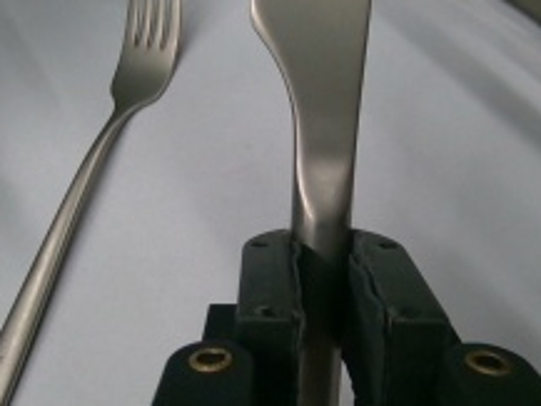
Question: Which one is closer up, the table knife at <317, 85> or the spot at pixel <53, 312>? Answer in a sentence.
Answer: Depth-wise, of the table knife at <317, 85> and the spot at pixel <53, 312>, the nearer is the table knife at <317, 85>.

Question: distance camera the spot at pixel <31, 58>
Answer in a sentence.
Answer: Along the camera's viewing axis, the spot at pixel <31, 58> is 223 millimetres out.

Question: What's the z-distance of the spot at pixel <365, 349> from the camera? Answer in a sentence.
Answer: The estimated depth of the spot at pixel <365, 349> from the camera is 77 millimetres.

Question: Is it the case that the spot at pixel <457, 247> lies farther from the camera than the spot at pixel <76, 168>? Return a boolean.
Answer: False

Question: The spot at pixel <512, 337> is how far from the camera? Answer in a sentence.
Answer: From the lens, the spot at pixel <512, 337> is about 138 millimetres away.

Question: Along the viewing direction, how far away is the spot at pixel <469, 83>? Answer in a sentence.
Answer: The camera is separated from the spot at pixel <469, 83> by 171 millimetres.

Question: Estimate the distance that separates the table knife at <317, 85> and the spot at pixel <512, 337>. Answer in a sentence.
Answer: From the table knife at <317, 85> to the spot at pixel <512, 337> it is 90 millimetres.

